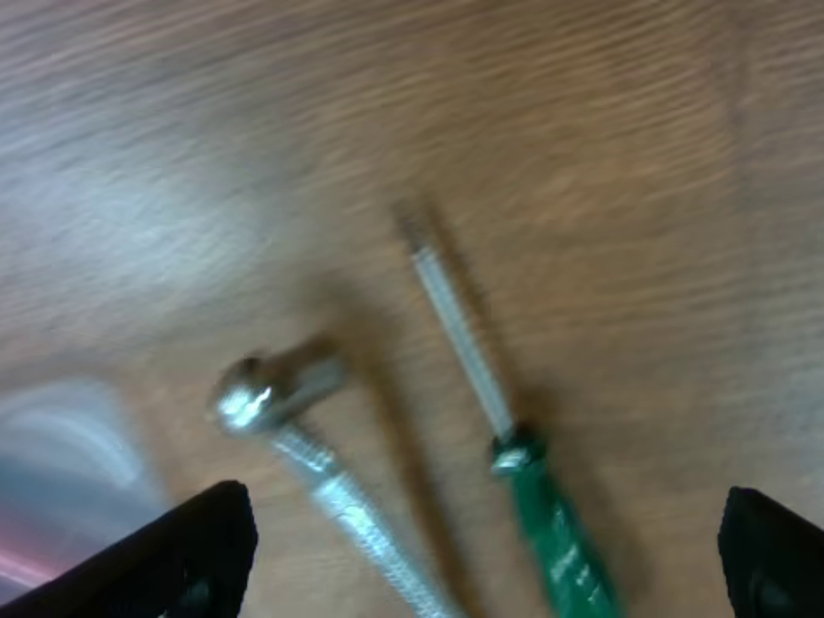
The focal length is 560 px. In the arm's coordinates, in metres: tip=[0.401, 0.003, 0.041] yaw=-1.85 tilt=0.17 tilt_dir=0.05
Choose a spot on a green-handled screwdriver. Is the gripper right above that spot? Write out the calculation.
Green-handled screwdriver: at (577, 581)
Where the gripper would land: (497, 387)
Error right in the picture ≈ 0.021 m
Error up in the picture ≈ -0.046 m
Picture right, in the arm's axes = (cos(yaw), sin(yaw)) = (cos(-1.85), sin(-1.85)) = (-0.276, -0.961)
Picture up, in the arm's axes = (-sin(yaw), cos(yaw)) = (0.961, -0.276)
Move = error right * picture right + error up * picture up = 0.021 * (-0.276, -0.961) + (-0.046) * (0.961, -0.276) = (-0.050, -0.007) m
New position = tip + move = (0.401, 0.003) + (-0.050, -0.007) = (0.351, -0.004) m
Distance to move = sqrt((-0.050)^2 + (-0.007)^2) = 0.050 m
Lined up (within 0.02 m)? 0.050 >= 0.02, so no
